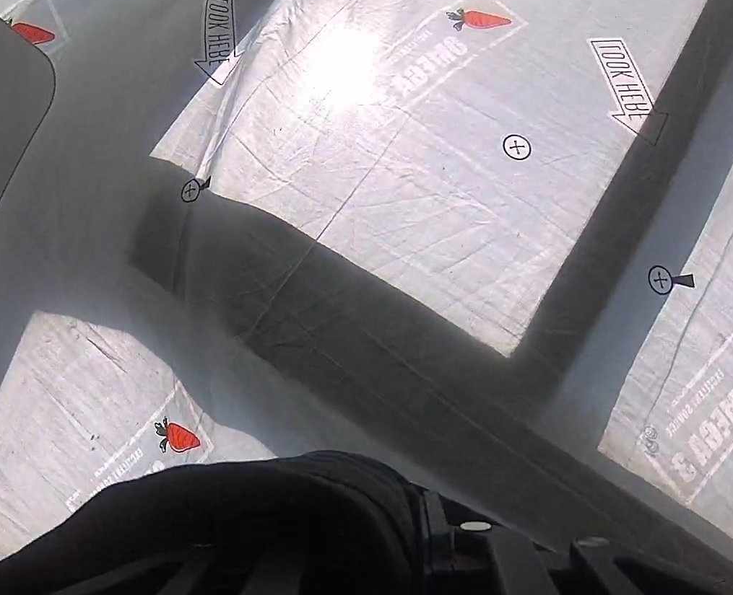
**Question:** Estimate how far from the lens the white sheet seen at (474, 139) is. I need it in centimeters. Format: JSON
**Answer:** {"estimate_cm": 50.6}

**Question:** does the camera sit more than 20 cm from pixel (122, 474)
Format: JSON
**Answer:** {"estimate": true}

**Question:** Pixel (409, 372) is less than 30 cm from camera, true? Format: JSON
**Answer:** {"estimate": false}

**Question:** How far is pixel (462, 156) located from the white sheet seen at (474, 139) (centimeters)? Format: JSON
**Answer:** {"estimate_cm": 2.2}

